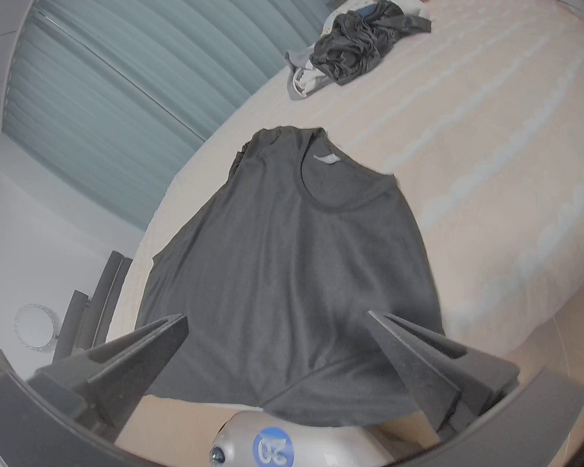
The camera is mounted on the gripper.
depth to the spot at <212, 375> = 19.4 centimeters
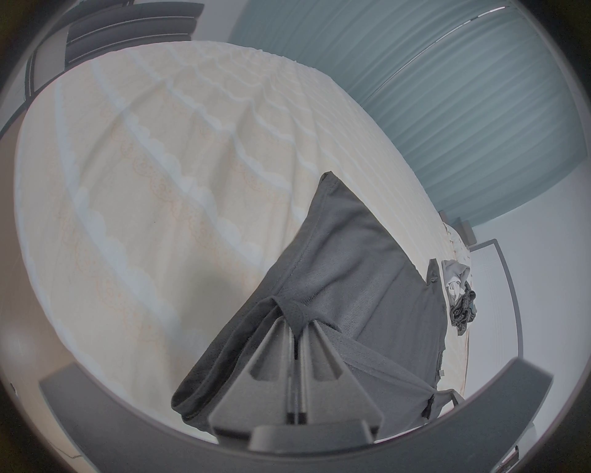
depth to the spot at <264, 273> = 12.5 centimeters
